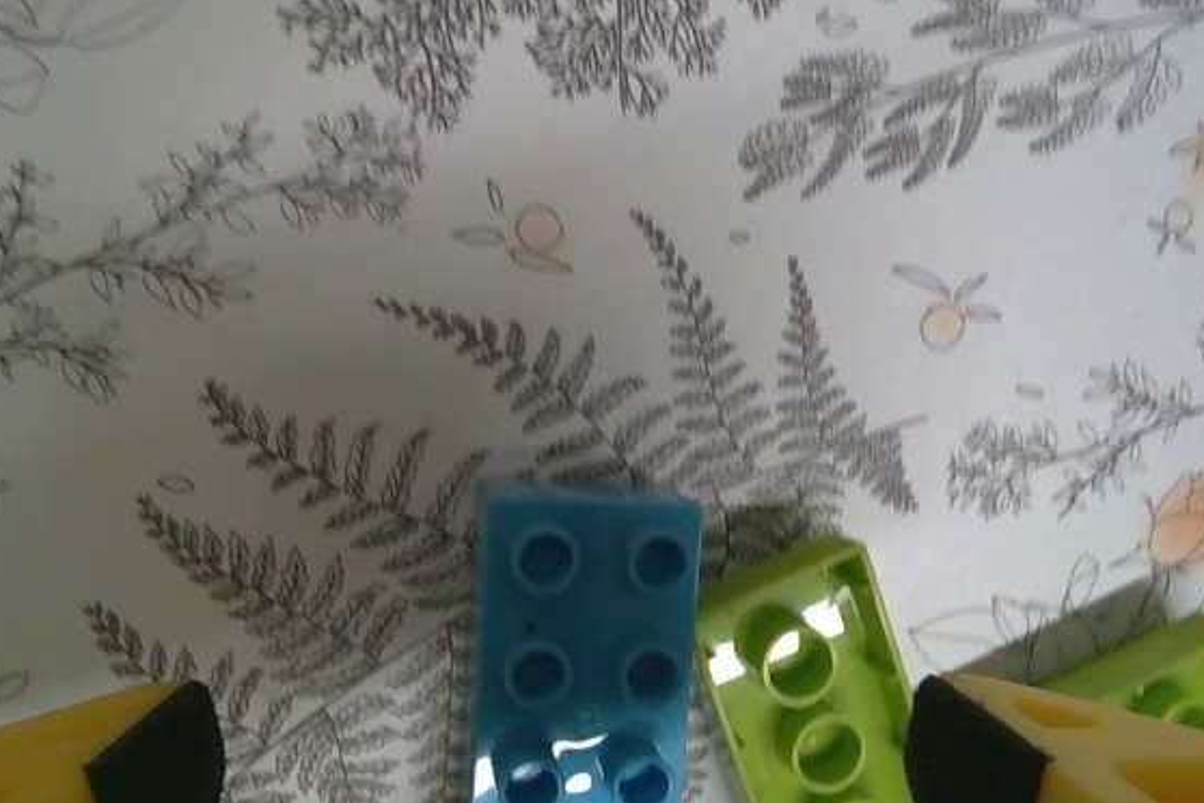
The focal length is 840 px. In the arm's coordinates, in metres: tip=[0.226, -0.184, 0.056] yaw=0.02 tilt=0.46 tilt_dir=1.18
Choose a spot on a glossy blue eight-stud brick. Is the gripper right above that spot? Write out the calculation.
Glossy blue eight-stud brick: pixel (583, 691)
Spot straight below the gripper: (529, 654)
Offset right in the image: about 0.009 m
Offset up in the image: about -0.006 m
Image right, in the arm's axes = (cos(yaw), sin(yaw)) = (cos(0.02), sin(0.02)) = (1.000, 0.020)
Image up, in the arm's axes = (-sin(yaw), cos(yaw)) = (-0.020, 1.000)
Move = offset right * image right + offset up * image up = 0.009 * (1.000, 0.020) + (-0.006) * (-0.020, 1.000) = (0.009, -0.006) m
Target = tip + move = (0.226, -0.184) + (0.009, -0.006) = (0.235, -0.190) m
Length of the move = sqrt(0.009^2 + (-0.006)^2) = 0.011 m
Lined up (within 0.02 m)? 0.011 < 0.02, so yes
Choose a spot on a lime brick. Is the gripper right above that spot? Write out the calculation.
Lime brick: pixel (810, 745)
Spot straight below the gripper: (529, 654)
Offset right in the image: about 0.050 m
Offset up in the image: about -0.024 m
Image right, in the arm's axes = (cos(yaw), sin(yaw)) = (cos(0.02), sin(0.02)) = (1.000, 0.020)
Image up, in the arm's axes = (-sin(yaw), cos(yaw)) = (-0.020, 1.000)
Move = offset right * image right + offset up * image up = 0.050 * (1.000, 0.020) + (-0.024) * (-0.020, 1.000) = (0.050, -0.023) m
Target = tip + move = (0.226, -0.184) + (0.050, -0.023) = (0.276, -0.207) m
Length of the move = sqrt(0.050^2 + (-0.023)^2) = 0.055 m
Lined up (within 0.02 m)? 0.055 >= 0.02, so no
